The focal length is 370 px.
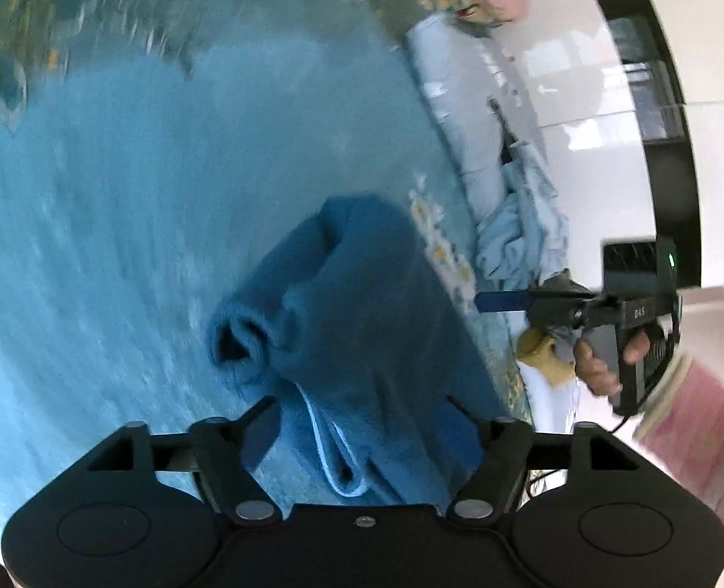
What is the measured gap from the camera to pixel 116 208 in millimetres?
160

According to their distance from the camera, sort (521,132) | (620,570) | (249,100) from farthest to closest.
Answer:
(521,132) > (249,100) > (620,570)

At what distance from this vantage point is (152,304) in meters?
0.174

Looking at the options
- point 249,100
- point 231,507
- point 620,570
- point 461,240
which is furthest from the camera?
point 461,240

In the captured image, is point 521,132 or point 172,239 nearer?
point 172,239

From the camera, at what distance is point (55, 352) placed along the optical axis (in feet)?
0.414

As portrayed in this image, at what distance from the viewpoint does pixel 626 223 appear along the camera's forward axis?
154.7 cm

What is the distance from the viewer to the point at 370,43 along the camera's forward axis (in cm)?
40.9

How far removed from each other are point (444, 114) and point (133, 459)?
1.878 ft

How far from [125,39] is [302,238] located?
7.61 inches

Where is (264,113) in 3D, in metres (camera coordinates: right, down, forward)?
(-0.074, -0.139, 0.256)

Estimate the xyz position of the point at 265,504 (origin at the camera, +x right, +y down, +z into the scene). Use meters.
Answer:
(-0.018, 0.039, 0.061)

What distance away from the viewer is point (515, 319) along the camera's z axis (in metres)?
0.667

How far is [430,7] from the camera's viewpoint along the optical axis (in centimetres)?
65.4

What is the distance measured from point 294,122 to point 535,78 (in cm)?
163.8

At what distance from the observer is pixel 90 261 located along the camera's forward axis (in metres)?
0.147

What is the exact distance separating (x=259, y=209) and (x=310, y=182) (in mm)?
64

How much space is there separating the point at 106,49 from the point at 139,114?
5.4cm

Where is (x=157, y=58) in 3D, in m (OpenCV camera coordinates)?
(-0.131, -0.153, 0.178)

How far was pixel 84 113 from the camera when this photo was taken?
14.1 centimetres

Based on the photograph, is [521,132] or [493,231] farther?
[521,132]
